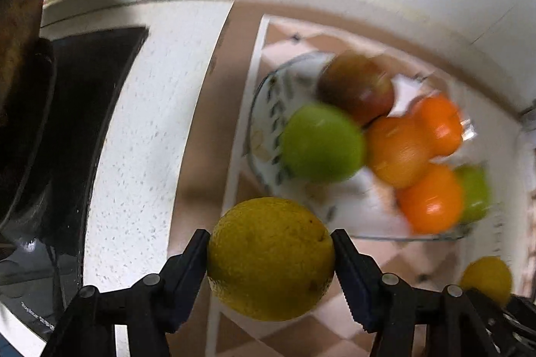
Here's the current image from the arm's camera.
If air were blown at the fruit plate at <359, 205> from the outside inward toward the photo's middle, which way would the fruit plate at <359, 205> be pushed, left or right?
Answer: Left.
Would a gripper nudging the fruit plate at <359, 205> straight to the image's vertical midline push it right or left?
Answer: Left.
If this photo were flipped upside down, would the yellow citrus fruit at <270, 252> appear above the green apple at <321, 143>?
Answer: Yes.
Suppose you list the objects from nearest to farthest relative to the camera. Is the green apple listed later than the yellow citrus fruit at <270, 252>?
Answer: Yes.
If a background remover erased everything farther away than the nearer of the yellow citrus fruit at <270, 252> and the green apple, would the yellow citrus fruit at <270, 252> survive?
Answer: Yes.
